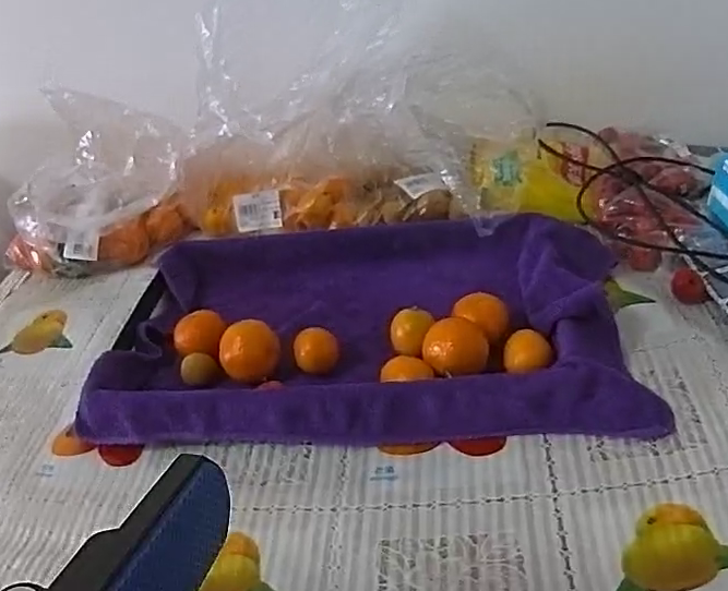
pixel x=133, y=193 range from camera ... 56.1 cm
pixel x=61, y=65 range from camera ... 70.5 cm
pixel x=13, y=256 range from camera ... 67.5 cm
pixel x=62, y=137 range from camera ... 75.5 cm
